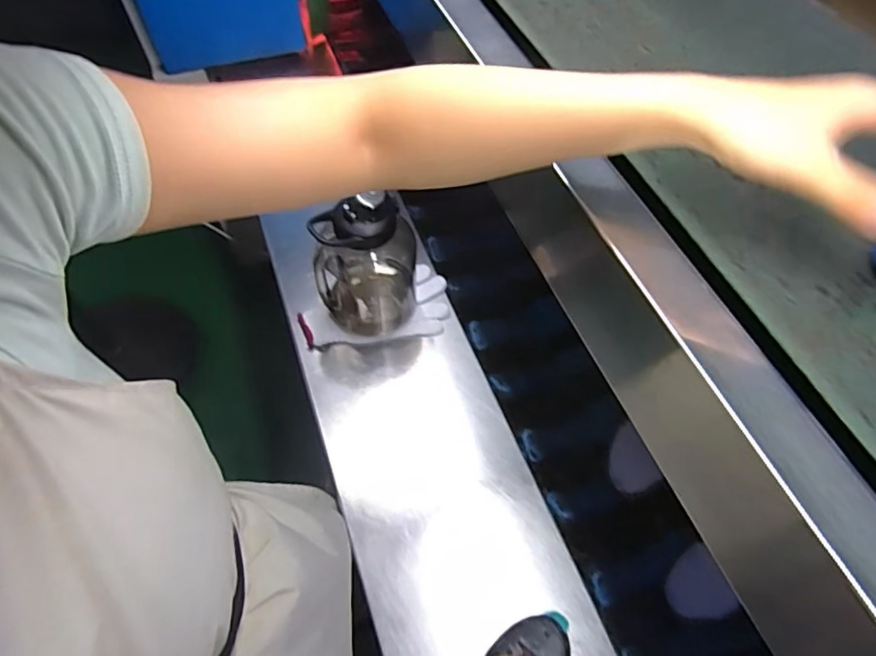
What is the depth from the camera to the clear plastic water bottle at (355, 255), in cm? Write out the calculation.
Edges: (363, 193), (363, 336)
Actual span parallel to the image plane ≈ 18.7 cm
Span in pixels = 336 - 193 = 143 px
Focal length ≈ 540 px
Depth = focal length * actual span / span in pixels = 540 * 18.7 / 143 = 70.6 cm
